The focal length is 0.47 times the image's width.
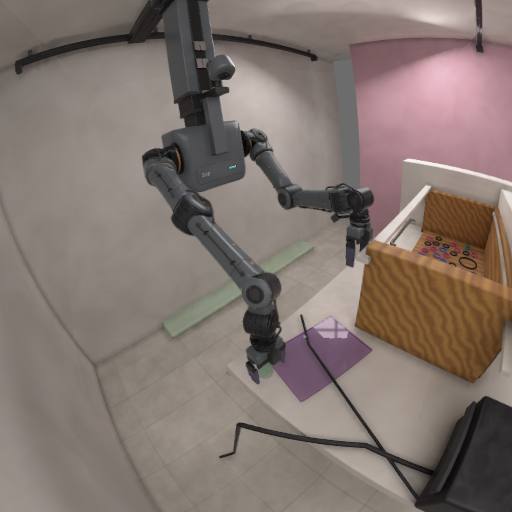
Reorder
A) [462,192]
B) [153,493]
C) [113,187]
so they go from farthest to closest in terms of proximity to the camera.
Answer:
[113,187]
[462,192]
[153,493]

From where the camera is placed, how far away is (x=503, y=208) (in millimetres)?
746

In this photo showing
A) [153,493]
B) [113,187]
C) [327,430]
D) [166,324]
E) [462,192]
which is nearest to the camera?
[327,430]

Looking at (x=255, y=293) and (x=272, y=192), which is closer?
(x=255, y=293)

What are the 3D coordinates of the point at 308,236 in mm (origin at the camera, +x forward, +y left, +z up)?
(3031, -677, 251)

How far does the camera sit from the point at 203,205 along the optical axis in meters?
0.602

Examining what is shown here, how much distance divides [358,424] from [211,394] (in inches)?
44.40

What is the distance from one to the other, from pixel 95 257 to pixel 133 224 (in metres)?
0.367

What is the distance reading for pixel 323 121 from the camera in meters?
2.579

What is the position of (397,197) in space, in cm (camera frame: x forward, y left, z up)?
(219.1, -150.5, 62.2)

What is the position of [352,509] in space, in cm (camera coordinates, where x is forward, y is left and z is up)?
(60.8, -46.2, -121.2)

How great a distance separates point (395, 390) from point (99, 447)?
4.387 feet

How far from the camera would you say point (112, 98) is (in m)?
1.141

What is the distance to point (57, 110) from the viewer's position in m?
0.924

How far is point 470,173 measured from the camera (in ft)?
3.206

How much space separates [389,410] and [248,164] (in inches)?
81.28

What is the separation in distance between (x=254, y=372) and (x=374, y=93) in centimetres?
260.2

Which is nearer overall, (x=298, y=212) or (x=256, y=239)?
(x=256, y=239)

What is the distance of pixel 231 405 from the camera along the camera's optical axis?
127.6 centimetres

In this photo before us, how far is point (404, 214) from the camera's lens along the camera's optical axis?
86.4 centimetres

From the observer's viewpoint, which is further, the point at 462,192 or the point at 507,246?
the point at 462,192

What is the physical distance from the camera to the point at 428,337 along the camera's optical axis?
0.564m

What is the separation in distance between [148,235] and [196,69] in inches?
48.95
